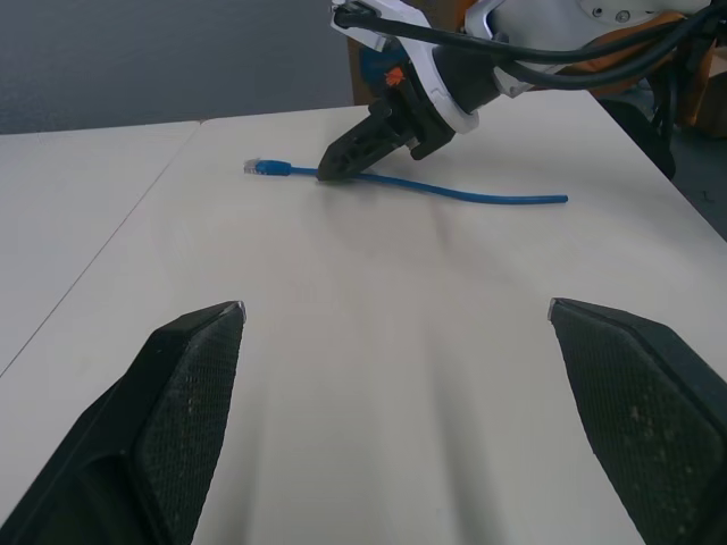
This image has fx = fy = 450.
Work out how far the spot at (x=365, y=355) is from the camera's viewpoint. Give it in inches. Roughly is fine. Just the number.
9

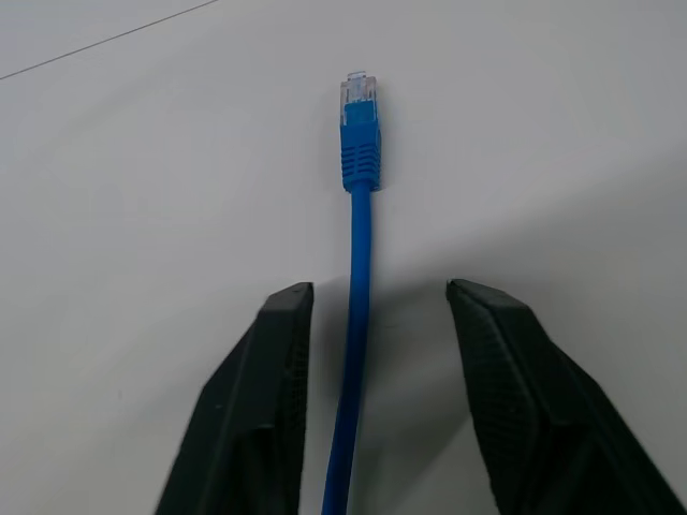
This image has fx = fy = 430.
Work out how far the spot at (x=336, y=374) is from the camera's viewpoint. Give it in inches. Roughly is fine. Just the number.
4

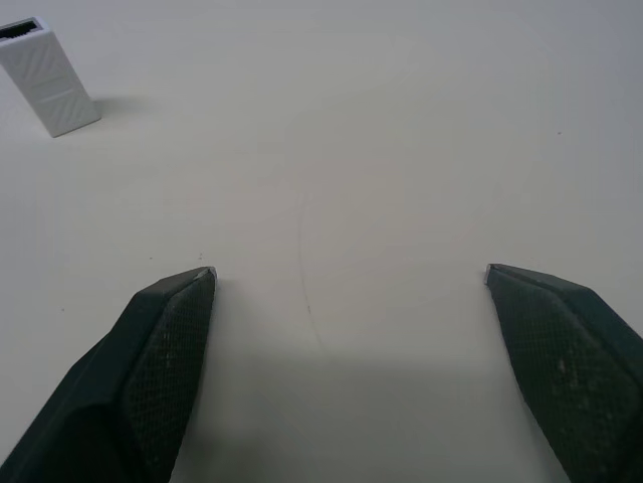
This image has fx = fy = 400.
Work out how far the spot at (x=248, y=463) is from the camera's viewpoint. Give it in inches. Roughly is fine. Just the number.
3

